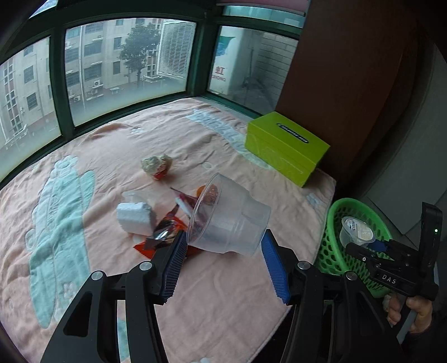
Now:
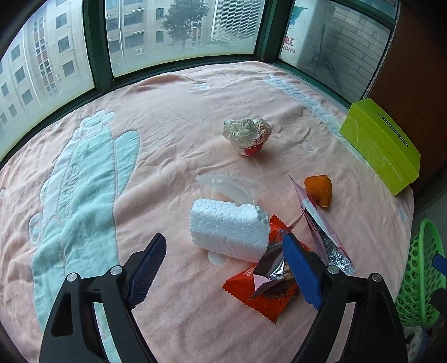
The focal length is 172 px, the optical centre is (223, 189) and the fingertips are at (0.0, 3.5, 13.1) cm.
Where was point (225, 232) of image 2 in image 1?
[130, 217]
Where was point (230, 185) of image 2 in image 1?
[138, 196]
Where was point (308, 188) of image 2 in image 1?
[197, 193]
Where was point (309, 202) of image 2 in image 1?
[179, 199]
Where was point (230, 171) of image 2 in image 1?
[147, 190]
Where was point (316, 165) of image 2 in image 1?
[211, 177]
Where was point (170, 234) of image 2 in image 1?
[112, 228]
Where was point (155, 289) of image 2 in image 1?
[105, 260]
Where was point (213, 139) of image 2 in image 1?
[138, 172]
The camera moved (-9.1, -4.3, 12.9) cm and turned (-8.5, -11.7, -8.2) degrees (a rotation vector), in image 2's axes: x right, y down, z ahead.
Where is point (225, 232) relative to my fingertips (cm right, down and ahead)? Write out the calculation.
Match in image 1: (130, 217)
Lens distortion: too large to triangulate
Depth ≈ 12.1 cm
Right of the camera = (x - centre x) · depth / focal length = (225 - 223) · 12.1 / 172 = 0.1 cm
Down from the camera = (y - centre y) · depth / focal length = (232 - 189) · 12.1 / 172 = 3.0 cm
Offset = (right, down, depth) - fingertips = (0.1, 3.0, 12.1) - (0.0, 3.5, 13.1) = (0.1, -0.5, -1.0) cm
Between the fingers? yes
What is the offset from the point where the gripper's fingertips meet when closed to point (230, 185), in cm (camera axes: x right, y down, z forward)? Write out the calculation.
Match in image 1: (138, 196)
Lens distortion: too large to triangulate
Depth ≈ 14.7 cm
Right of the camera = (x - centre x) · depth / focal length = (230 - 223) · 14.7 / 172 = 0.6 cm
Down from the camera = (y - centre y) · depth / focal length = (185 - 189) · 14.7 / 172 = -0.3 cm
Offset = (right, down, depth) - fingertips = (0.6, -0.3, 14.7) - (0.0, 3.5, 13.1) = (0.6, -3.8, 1.6) cm
Between the fingers? no
